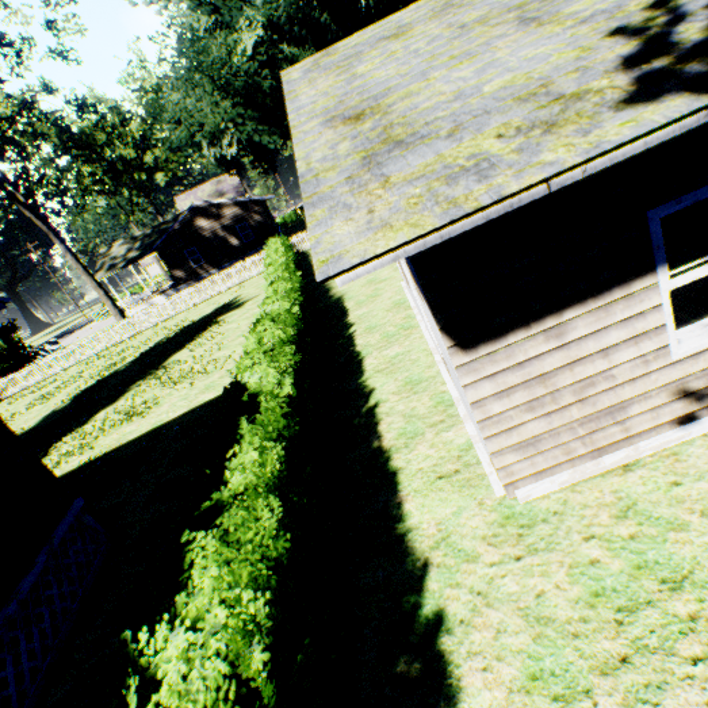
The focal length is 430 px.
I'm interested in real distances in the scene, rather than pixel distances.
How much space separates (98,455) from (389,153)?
13.1 meters

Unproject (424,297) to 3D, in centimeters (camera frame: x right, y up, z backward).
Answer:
(70, 55, -417)

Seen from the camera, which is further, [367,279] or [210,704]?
[367,279]

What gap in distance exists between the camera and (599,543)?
4.13 meters

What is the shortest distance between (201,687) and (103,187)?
211ft

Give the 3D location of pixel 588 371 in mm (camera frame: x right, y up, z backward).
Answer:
(2415, -180, -4298)

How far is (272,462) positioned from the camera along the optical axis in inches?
193

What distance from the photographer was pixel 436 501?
5.57m

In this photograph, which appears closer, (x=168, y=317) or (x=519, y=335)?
(x=519, y=335)

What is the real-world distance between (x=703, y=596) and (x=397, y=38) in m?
7.32

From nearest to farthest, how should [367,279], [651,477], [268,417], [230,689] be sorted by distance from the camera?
[230,689], [651,477], [268,417], [367,279]

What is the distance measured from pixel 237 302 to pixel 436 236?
80.1 ft

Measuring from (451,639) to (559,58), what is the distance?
5.13 meters

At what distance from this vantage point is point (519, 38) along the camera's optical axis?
4.04m

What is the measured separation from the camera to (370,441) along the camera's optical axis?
7415 mm

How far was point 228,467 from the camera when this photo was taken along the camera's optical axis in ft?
17.0

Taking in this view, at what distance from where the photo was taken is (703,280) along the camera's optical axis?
684cm

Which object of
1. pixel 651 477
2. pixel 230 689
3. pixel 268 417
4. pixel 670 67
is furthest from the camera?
pixel 268 417

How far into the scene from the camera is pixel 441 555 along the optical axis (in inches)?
191

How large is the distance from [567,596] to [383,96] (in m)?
5.19

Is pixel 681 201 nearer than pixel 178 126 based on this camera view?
Yes

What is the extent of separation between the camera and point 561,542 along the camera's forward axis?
4320mm

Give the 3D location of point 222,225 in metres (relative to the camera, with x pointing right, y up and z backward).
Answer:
(-11.47, 11.40, -39.11)
